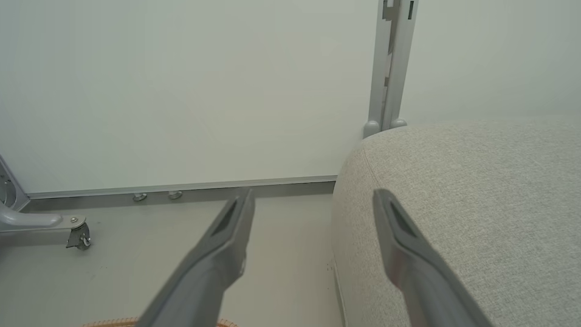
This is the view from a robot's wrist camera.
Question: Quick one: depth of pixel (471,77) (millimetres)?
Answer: That's 706 millimetres.

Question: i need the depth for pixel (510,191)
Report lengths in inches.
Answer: Estimated at 11.9 inches.

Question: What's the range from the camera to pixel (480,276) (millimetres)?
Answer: I'd say 235 millimetres.

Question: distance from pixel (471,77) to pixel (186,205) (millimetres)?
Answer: ~835 millimetres

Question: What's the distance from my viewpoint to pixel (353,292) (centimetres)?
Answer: Maybe 36.6 centimetres.

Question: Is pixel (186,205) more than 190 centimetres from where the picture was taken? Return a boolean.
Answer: false

